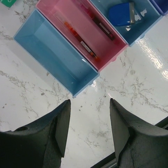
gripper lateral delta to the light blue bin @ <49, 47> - Left: 10 cm.
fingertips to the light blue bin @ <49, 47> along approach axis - 20 cm.
